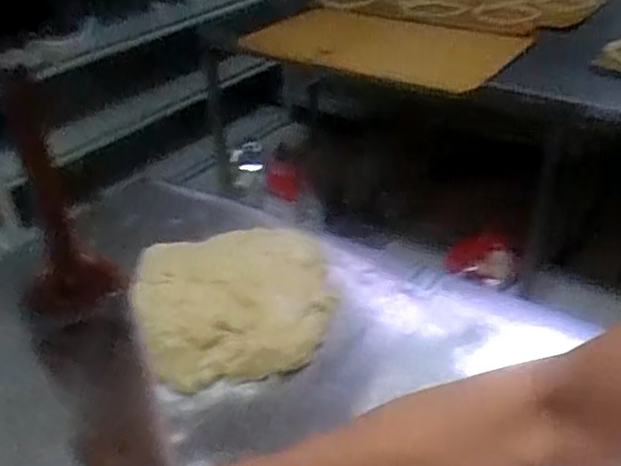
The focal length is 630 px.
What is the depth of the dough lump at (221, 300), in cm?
74.2
